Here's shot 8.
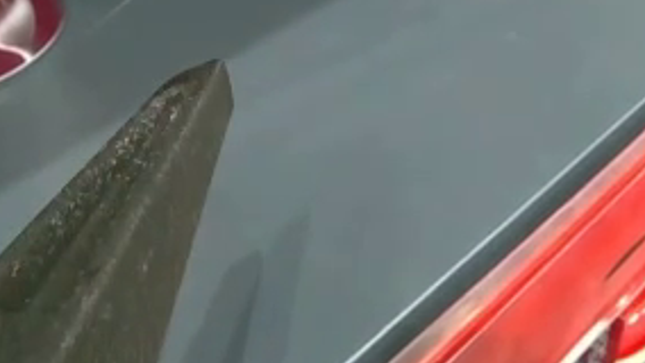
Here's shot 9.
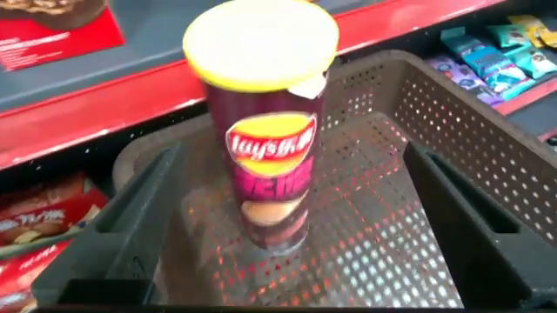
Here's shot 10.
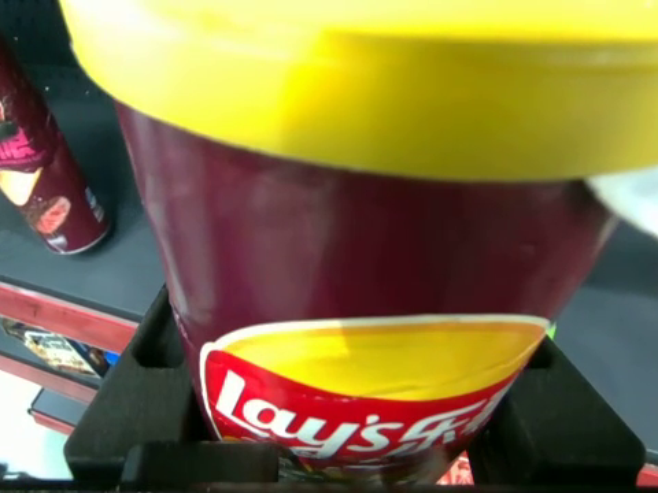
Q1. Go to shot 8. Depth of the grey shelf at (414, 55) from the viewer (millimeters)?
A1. 244

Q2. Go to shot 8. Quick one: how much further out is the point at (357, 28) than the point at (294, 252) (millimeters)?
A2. 52

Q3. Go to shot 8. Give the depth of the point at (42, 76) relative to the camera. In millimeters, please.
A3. 266

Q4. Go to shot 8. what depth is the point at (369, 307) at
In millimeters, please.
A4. 190

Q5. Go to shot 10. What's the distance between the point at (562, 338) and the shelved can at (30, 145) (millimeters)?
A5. 404

